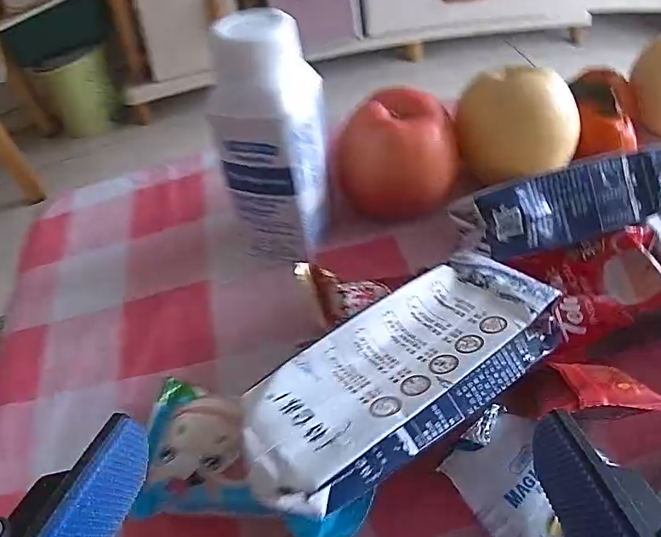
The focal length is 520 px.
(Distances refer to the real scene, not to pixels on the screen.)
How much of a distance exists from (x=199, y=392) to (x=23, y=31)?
4.390 ft

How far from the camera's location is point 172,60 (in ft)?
3.998

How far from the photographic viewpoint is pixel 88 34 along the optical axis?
1.170m

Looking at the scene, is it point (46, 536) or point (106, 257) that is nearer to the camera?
point (46, 536)

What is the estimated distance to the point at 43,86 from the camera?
1.249 metres

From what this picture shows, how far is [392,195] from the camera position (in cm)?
28.9

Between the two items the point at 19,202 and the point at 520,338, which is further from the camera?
the point at 19,202

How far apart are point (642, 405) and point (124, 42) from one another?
53.20 inches

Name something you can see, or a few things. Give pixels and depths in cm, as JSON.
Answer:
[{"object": "white bottle", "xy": [268, 139], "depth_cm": 23.8}]

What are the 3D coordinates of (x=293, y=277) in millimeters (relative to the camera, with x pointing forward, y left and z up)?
(294, 21, -5)

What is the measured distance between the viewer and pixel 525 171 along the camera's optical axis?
0.962ft

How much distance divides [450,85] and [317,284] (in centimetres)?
115.2

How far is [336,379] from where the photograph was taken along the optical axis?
19.3 centimetres

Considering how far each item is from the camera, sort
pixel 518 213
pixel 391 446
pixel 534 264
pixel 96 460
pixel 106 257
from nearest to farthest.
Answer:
pixel 96 460, pixel 391 446, pixel 518 213, pixel 534 264, pixel 106 257

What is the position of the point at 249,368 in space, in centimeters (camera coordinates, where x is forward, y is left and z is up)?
(25.6, 4.0, -5.0)

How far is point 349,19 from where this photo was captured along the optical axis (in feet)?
3.937

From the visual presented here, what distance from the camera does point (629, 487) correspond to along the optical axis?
0.248 feet
